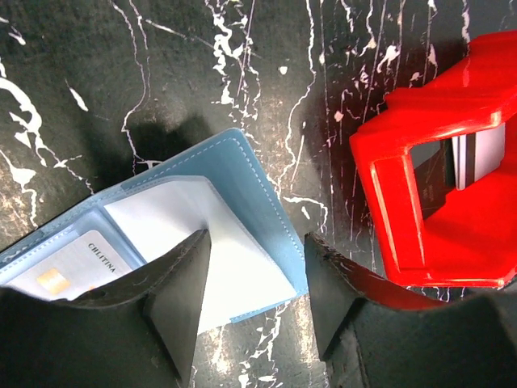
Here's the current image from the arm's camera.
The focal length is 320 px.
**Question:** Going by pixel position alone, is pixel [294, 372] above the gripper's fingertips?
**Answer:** no

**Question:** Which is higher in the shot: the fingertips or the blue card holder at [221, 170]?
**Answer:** the blue card holder at [221, 170]

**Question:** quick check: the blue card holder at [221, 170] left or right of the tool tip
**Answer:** left

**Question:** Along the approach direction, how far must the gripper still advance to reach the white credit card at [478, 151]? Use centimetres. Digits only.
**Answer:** 10.7

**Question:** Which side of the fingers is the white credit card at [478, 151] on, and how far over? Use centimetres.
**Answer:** right 17.5

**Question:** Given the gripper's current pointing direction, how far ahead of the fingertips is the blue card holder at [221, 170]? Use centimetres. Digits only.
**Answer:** 1.3

